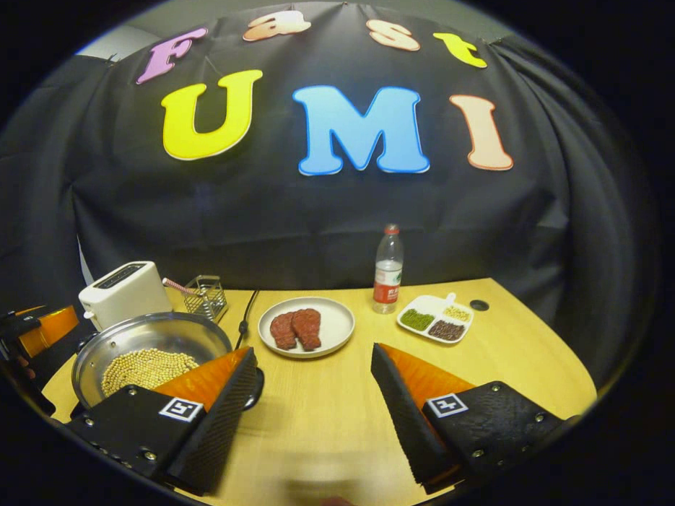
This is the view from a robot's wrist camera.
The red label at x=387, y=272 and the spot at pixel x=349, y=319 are 14 centimeters apart.
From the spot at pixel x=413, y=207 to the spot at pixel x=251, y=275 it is 51 centimeters.
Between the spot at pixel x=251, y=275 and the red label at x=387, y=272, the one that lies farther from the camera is the spot at pixel x=251, y=275.
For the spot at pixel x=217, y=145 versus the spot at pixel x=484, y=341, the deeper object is the spot at pixel x=217, y=145.
